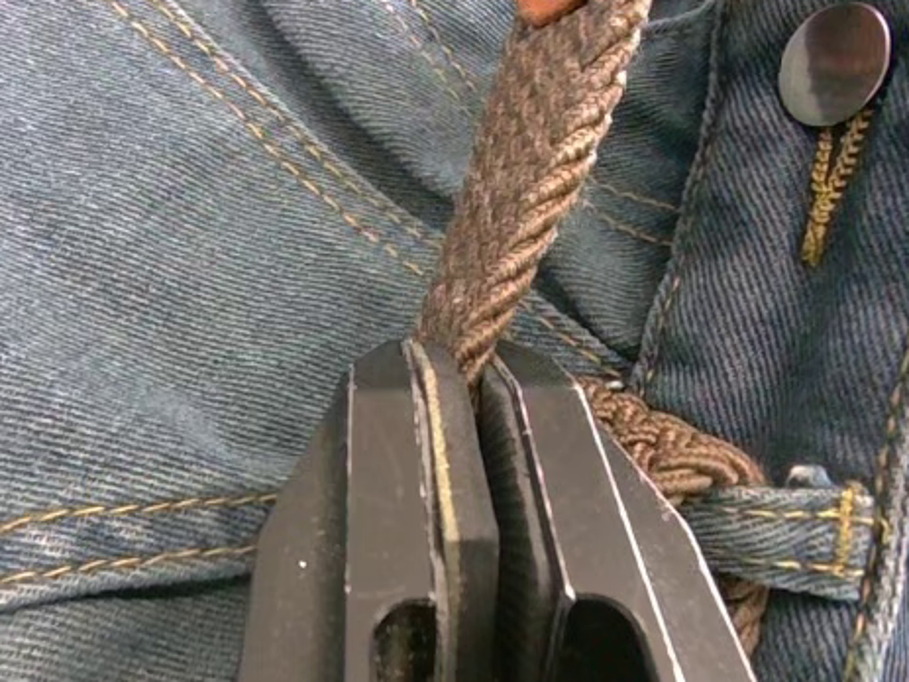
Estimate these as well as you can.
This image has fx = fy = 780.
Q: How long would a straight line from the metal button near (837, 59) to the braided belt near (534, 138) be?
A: 2.2 inches
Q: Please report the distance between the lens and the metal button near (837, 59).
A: 4.3 inches
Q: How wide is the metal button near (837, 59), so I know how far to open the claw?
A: 0.6 inches
